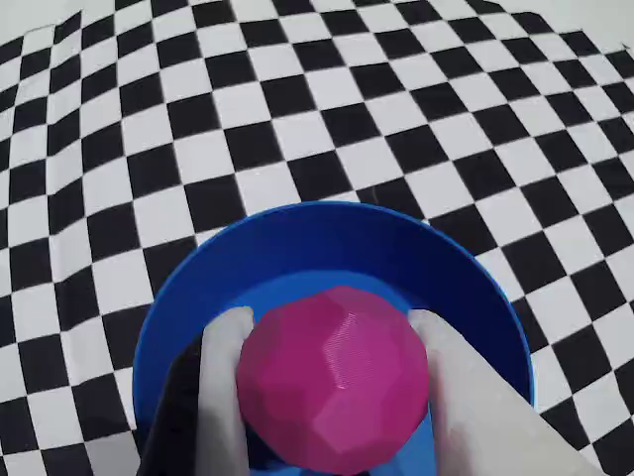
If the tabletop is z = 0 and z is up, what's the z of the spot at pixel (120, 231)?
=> 0 millimetres
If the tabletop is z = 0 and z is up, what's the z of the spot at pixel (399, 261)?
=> 17 millimetres
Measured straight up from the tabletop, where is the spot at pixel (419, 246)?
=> 31 millimetres
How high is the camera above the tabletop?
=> 166 millimetres
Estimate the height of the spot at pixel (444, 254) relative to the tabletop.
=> 34 millimetres
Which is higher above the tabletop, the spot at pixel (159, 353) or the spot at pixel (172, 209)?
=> the spot at pixel (159, 353)
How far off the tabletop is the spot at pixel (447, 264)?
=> 31 millimetres
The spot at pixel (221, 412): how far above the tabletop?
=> 80 millimetres
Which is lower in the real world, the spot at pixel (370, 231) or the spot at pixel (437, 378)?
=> the spot at pixel (370, 231)
